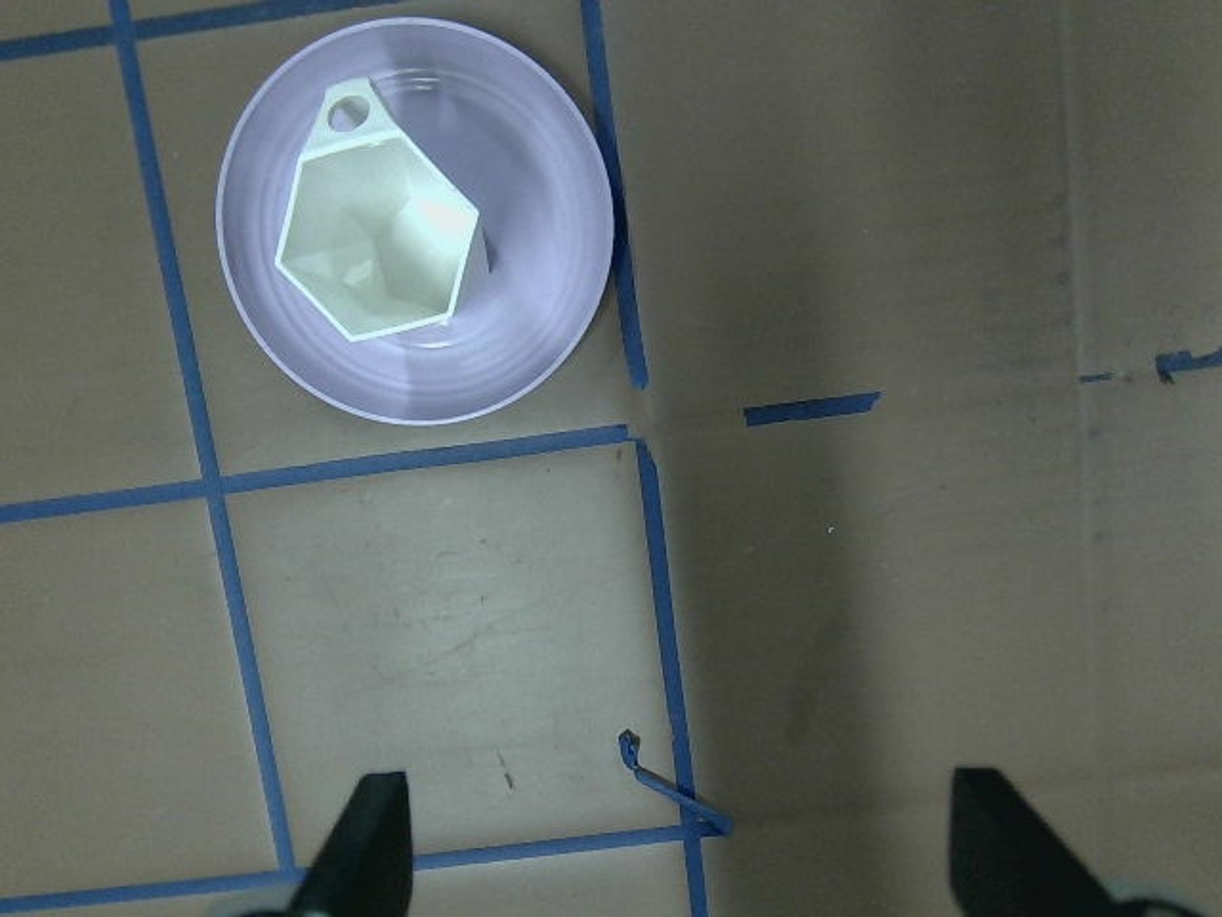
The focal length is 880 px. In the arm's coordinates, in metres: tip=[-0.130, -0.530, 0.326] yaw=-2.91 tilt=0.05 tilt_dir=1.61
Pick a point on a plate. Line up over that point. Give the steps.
Plate: pixel (485, 113)
Going straight down, the gripper lands at: (644, 473)
Error right in the image ≈ -0.079 m
Error up in the image ≈ 0.190 m
Image right, in the arm's axes = (cos(yaw), sin(yaw)) = (cos(-2.91), sin(-2.91)) = (-0.973, -0.230)
Image up, in the arm's axes = (-sin(yaw), cos(yaw)) = (0.230, -0.973)
Move = error right × image right + error up × image up = -0.079 × (-0.973, -0.230) + 0.190 × (0.230, -0.973) = (0.121, -0.167) m
Target = tip + move = (-0.130, -0.530) + (0.121, -0.167) = (-0.009, -0.697) m
Distance to move = √(0.121² + (-0.167)²) = 0.206 m
Lined up to begin with (within 0.02 m)? 0.206 ≥ 0.02, so no
